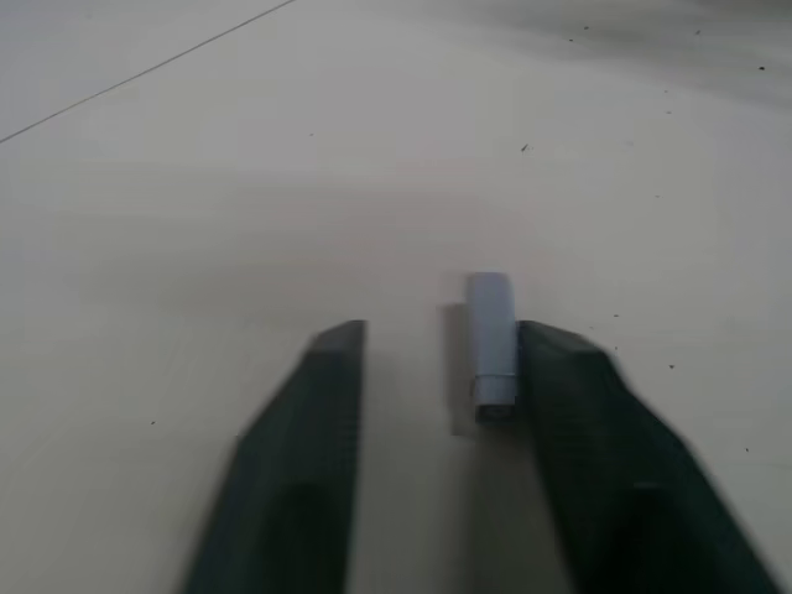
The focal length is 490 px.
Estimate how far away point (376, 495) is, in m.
0.083
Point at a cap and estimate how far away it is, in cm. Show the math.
Position in the image: (491, 338)
Opposite edges: (467, 347), (516, 345)
Apparent size = √((516 - 467)² + (347 - 345)²) = 49 px
Physical size ≈ 1.0 cm
Depth = focal length · physical size / apparent size = 490 · 1.0 / 49 = 10.0 cm
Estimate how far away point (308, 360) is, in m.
0.089
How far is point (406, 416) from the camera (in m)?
0.093
